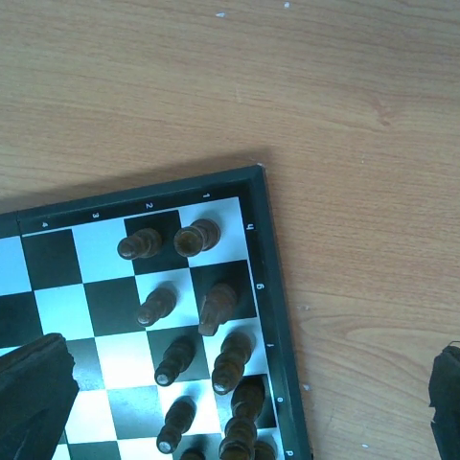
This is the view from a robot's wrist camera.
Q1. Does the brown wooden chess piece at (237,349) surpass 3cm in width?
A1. Nope.

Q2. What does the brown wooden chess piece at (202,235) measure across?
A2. Probably around 1.2cm.

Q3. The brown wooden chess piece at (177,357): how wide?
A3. My estimate is 1.4cm.

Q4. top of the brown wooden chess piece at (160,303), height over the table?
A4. It reaches 4.1cm.

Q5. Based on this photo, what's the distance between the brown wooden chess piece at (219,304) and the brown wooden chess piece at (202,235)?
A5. That's roughly 3.3cm.

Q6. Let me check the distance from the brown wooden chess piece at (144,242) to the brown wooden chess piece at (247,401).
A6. I'd say 9.5cm.

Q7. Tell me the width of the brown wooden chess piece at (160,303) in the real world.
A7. Close to 1.3cm.

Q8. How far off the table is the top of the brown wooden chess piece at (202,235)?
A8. Its top is 4.7cm up.

